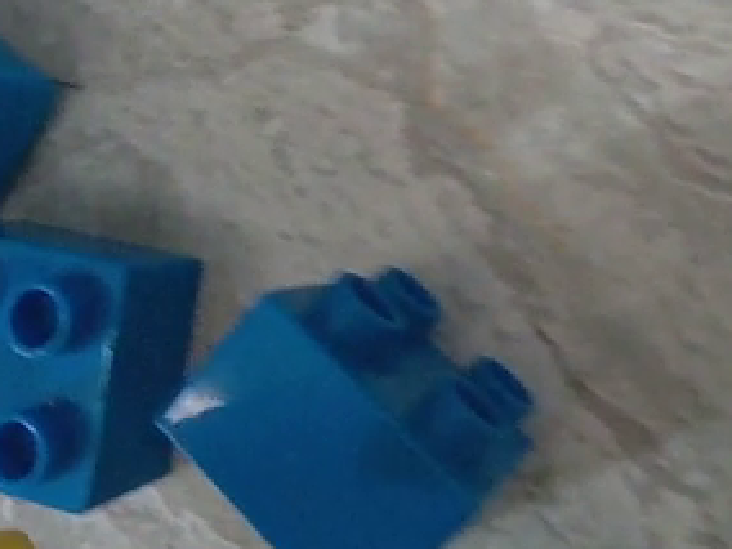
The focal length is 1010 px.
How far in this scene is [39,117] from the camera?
0.483ft

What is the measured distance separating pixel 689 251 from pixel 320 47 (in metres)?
0.056

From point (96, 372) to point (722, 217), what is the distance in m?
0.079

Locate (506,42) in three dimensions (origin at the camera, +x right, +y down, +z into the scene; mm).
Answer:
(18, -30, 128)

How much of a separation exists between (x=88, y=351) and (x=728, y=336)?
3.08 inches

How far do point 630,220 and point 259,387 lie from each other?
0.051 meters

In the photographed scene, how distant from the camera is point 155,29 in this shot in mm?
145

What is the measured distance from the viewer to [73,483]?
12.9 cm

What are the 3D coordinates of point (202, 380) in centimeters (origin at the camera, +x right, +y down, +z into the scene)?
(-1.7, 1.1, 11.0)

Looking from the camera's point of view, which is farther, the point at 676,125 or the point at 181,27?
the point at 181,27

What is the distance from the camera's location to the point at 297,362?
10.6cm

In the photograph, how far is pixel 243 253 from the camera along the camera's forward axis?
14.2 centimetres

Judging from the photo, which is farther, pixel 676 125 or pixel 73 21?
pixel 73 21

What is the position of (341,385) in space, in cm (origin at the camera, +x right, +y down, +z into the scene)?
(-0.2, 1.1, 10.4)

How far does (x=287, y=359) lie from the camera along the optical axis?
106 millimetres

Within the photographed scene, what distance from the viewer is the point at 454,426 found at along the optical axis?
10.8 cm

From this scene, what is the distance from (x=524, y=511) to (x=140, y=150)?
7.3 cm

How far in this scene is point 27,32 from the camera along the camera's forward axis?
152 mm

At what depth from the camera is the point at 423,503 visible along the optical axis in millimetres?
103

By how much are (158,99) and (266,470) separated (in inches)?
2.44
